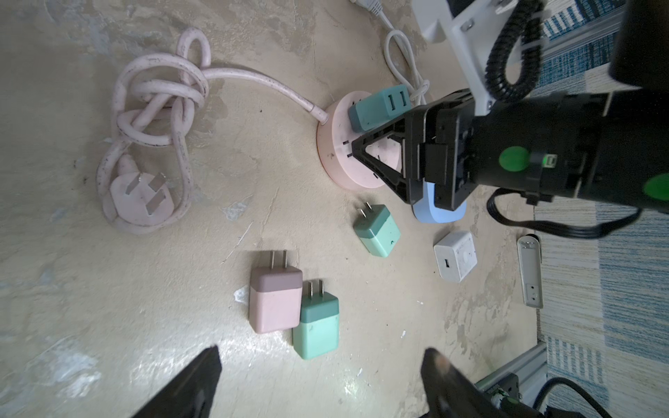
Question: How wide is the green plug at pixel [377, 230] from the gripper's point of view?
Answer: Roughly 4.4cm.

